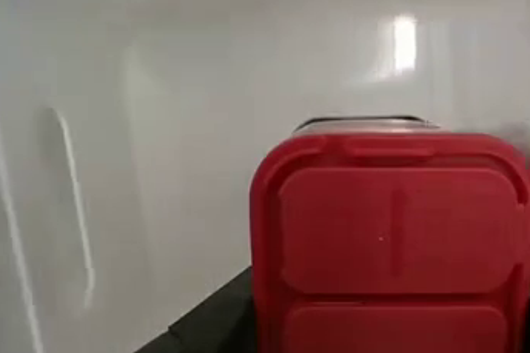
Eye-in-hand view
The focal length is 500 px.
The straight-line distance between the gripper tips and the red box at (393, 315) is 28 mm.
